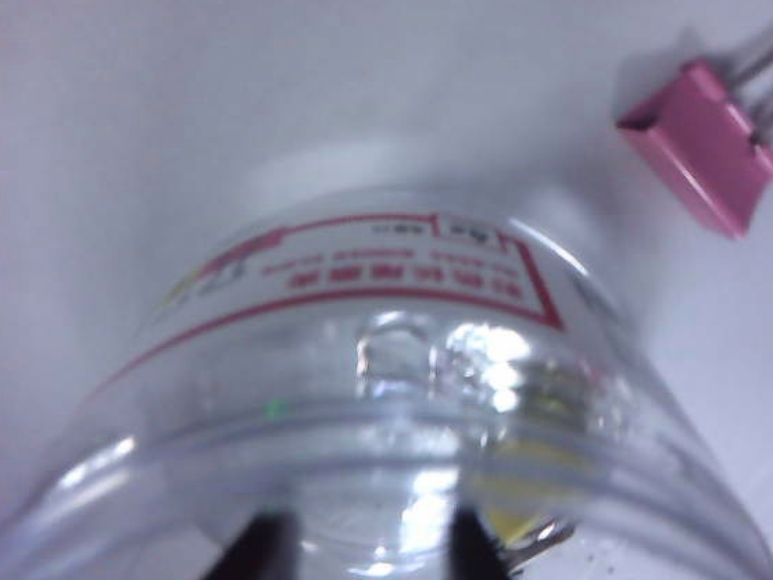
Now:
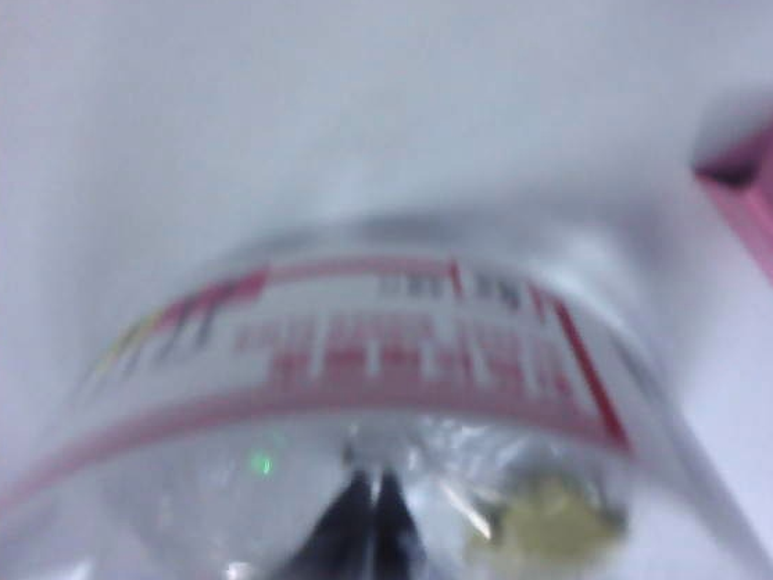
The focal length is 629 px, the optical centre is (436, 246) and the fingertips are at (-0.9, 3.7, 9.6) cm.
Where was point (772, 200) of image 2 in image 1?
[676, 141]
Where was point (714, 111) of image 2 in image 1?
[626, 71]
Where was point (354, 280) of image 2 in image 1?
[353, 227]
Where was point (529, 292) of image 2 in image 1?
[495, 233]
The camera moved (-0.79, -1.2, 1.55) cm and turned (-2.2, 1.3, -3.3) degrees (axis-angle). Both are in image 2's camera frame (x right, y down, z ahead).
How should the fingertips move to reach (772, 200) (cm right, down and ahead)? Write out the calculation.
Match in image 1: (676, 141)
Lens distortion: small
With the camera's turn undone = (676, 141) rotated by (2.2, -1.3, 3.3) degrees = (668, 131)
Disparity in x = 668 - 772 = -104 px
Pixels from centre = 668 - 436 = 232 px
Depth = (focal length * move right - pixels from centre * move ahead) / disparity = (629 * (-0.79) - 232 * 1.55) / (-104) = (-496.91 - 359.6) / (-104) = -856.51 / (-104) = 8.2 cm
Right of the camera = (x - centre x) * depth / focal length = (772 - 436) * 8.2 / 629 = 4.4 cm
Down from the camera = (y - centre y) * depth / focal length = (200 - 246) * 8.2 / 629 = -0.6 cm
From the fingertips = (right, down, depth) - fingertips = (4.4, -0.6, 8.2) - (-0.9, 3.7, 9.6) = (5.3, -4.3, -1.4) cm
Is that point where the fingertips would close? no
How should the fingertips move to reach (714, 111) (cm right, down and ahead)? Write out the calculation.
Match in image 1: (626, 71)
Lens distortion: small
With the camera's turn undone = (626, 71) rotated by (2.2, -1.3, 3.3) degrees = (623, 57)
Disparity in x = 623 - 714 = -91 px
Pixels from centre = 623 - 436 = 187 px
Depth = (focal length * move right - pixels from centre * move ahead) / disparity = (629 * (-0.79) - 187 * 1.55) / (-91) = (-496.91 - 289.85) / (-91) = -786.76 / (-91) = 8.6 cm
Right of the camera = (x - centre x) * depth / focal length = (714 - 436) * 8.6 / 629 = 3.8 cm
Down from the camera = (y - centre y) * depth / focal length = (111 - 246) * 8.6 / 629 = -1.8 cm
From the fingertips = (right, down, depth) - fingertips = (3.8, -1.8, 8.6) - (-0.9, 3.7, 9.6) = (4.7, -5.5, -1.0) cm
Is that point where the fingertips would close? no
